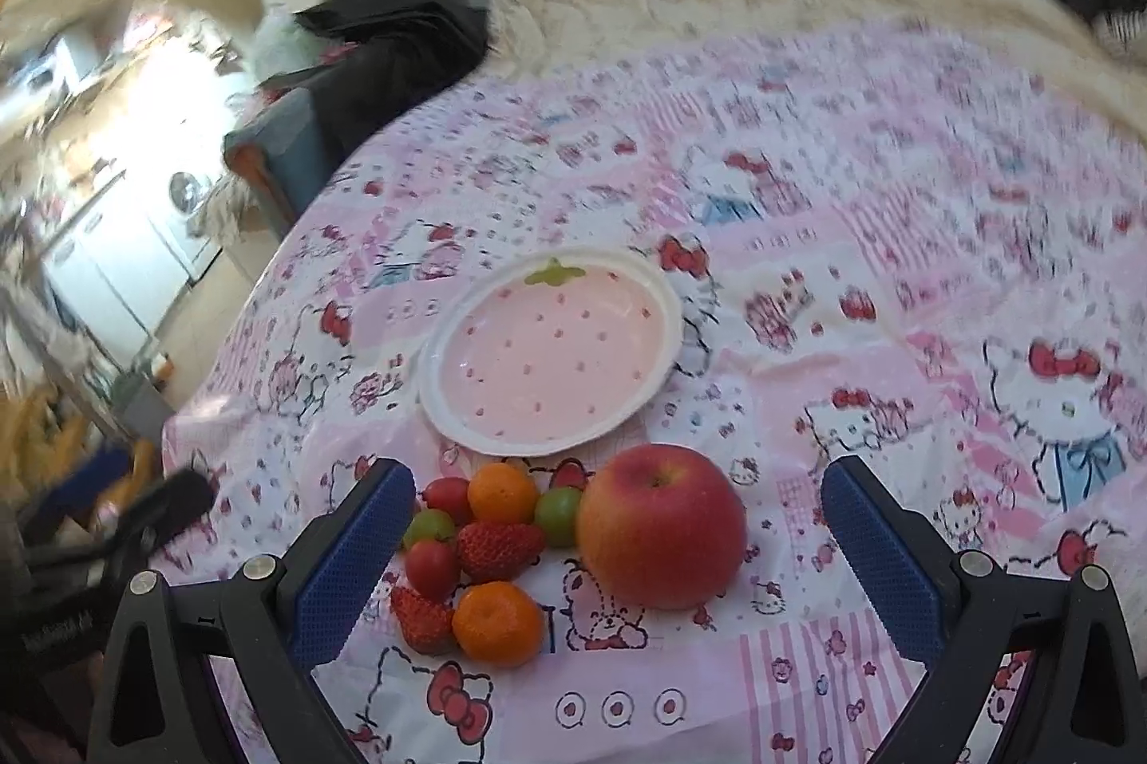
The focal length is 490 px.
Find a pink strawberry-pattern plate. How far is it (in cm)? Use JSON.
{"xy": [569, 340], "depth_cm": 38.2}
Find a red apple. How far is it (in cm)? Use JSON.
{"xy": [658, 520], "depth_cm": 19.7}
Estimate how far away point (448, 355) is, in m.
0.375
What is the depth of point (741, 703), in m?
0.158
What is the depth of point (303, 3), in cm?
119.6
